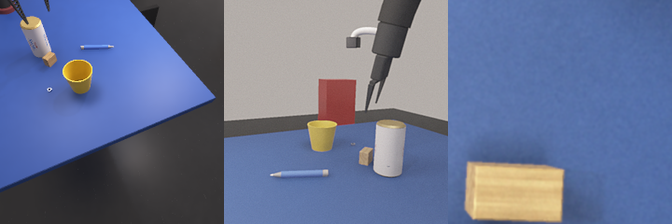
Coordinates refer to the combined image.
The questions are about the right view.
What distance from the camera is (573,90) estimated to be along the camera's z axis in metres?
0.298

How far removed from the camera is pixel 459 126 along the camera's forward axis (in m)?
0.281

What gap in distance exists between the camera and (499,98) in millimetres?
287

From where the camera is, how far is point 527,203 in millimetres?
255

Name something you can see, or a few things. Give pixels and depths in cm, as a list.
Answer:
- block (514,192): 25.3 cm
